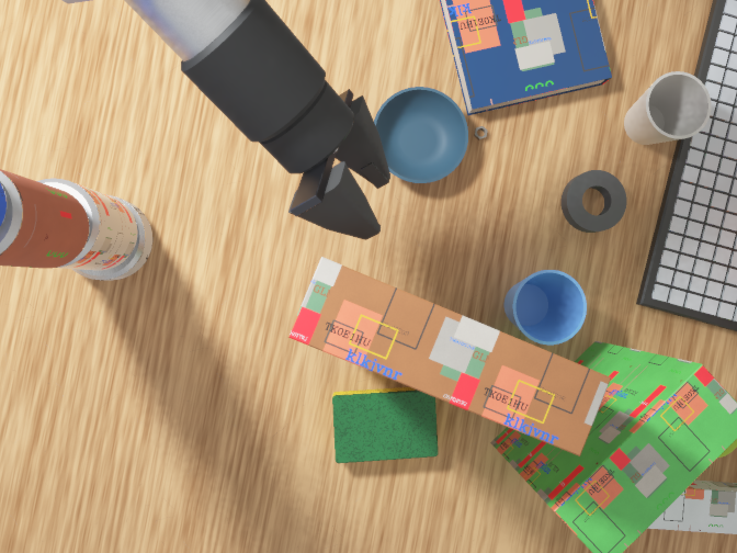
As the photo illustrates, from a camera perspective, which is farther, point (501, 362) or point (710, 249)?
point (710, 249)

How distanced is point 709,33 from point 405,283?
0.432 meters

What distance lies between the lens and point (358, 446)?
2.228 ft

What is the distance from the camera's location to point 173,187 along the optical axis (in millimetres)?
707

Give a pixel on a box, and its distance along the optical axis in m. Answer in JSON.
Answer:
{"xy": [449, 357], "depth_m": 0.407}

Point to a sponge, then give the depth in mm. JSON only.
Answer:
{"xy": [384, 425], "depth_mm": 680}

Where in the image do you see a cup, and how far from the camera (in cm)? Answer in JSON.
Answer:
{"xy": [669, 110], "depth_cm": 70.9}

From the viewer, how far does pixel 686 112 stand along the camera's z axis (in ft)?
2.249

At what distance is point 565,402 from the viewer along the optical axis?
1.342 ft

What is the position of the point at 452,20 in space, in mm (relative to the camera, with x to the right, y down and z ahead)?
(88, -267, 693)

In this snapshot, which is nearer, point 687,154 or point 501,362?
point 501,362

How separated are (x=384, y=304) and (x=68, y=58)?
1.645ft

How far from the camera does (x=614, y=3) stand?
72.6cm

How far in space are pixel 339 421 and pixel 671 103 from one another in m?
0.486

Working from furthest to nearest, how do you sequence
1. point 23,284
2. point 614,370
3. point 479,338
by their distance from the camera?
point 23,284, point 614,370, point 479,338

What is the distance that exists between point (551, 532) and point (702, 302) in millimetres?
299

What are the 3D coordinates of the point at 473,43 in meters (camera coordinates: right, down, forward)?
(0.110, -0.244, 0.693)

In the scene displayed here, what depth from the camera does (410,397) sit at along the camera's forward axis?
0.682 m

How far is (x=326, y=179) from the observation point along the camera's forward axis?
402mm

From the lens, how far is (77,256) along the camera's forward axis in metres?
0.555
